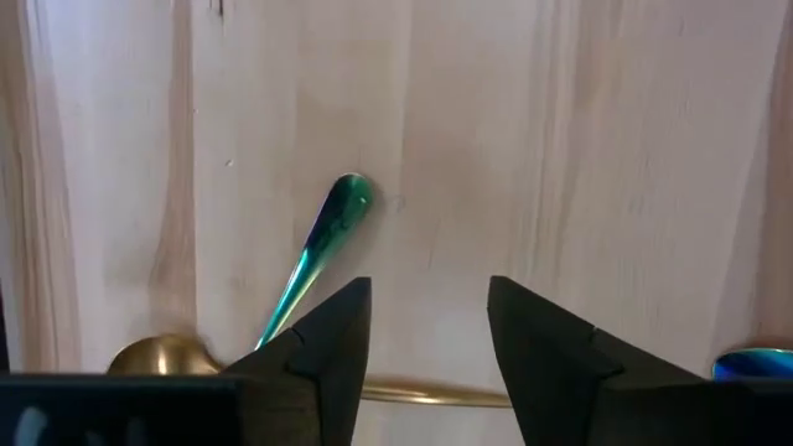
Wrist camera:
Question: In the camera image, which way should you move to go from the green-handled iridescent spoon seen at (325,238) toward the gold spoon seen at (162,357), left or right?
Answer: Left.

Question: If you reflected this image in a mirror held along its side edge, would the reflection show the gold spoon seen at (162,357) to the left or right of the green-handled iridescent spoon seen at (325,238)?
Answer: Right.

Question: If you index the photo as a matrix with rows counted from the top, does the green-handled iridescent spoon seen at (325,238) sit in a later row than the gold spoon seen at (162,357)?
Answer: No.

